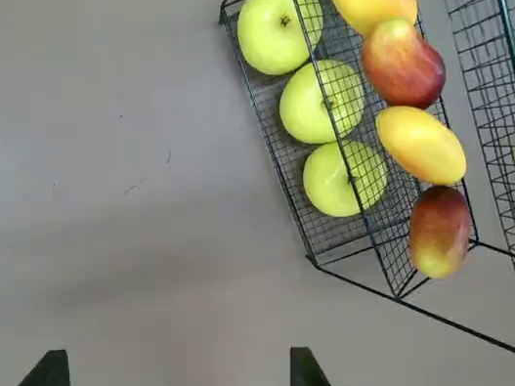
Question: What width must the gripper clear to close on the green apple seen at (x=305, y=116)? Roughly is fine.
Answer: Around 11 centimeters.

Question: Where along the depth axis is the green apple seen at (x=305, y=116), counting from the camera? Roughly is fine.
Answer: Around 49 centimeters.

